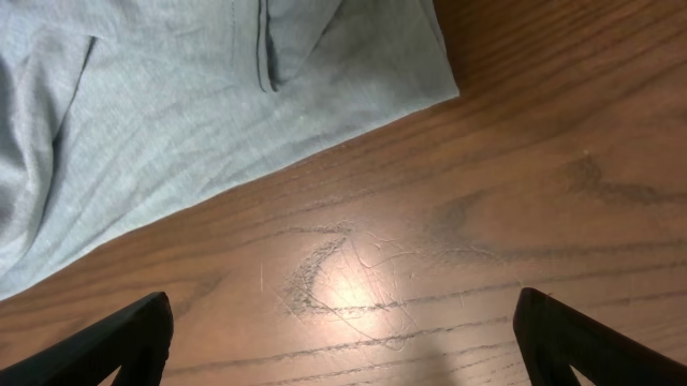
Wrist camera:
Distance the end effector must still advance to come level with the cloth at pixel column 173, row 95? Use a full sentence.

The fingertips would come level with the cloth after a forward move of 0.132m.

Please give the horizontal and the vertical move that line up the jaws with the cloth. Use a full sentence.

The end effector points straight at the cloth after shifting 0.097m to the left and 0.038m up.

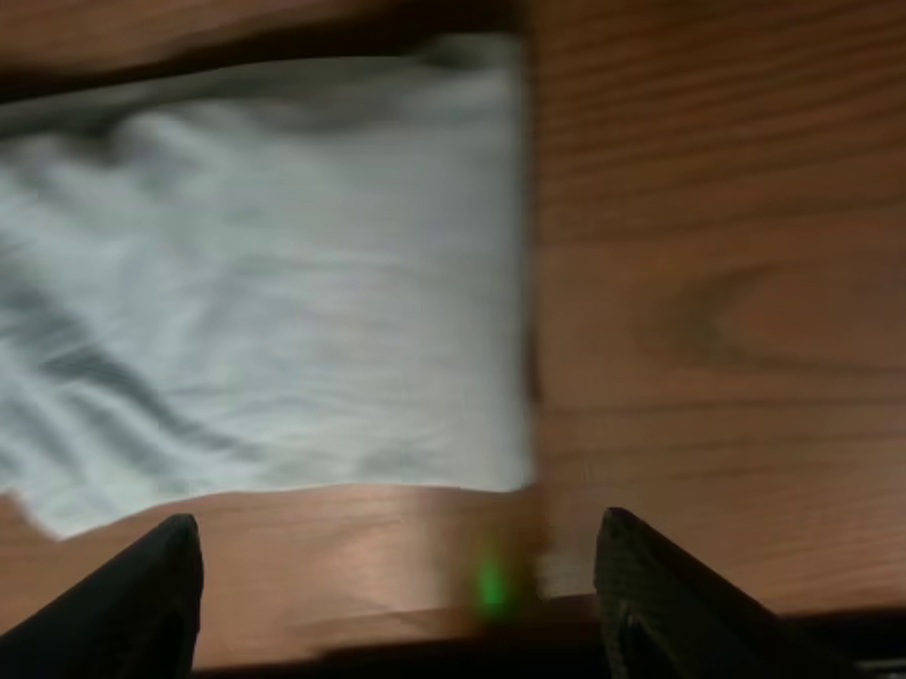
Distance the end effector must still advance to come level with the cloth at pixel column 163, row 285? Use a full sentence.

The fingertips would come level with the cloth after a forward move of 0.107m.

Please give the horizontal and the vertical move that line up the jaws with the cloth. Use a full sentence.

The end effector points straight at the cloth after shifting 0.073m to the left and 0.007m up.

